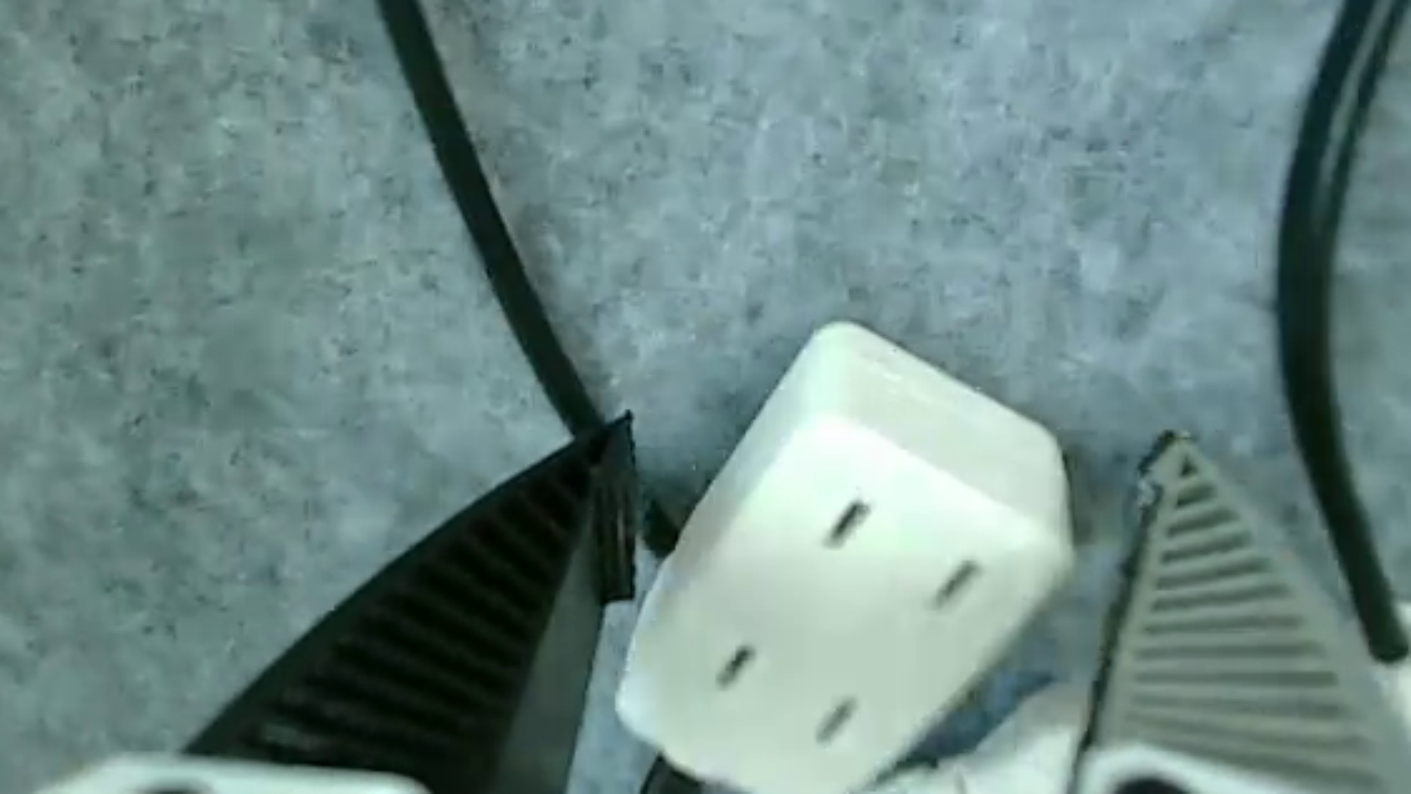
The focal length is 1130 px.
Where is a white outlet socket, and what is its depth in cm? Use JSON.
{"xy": [859, 581], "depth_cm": 12.3}
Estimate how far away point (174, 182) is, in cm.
14.8
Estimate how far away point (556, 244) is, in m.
0.137
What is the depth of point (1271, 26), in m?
0.109
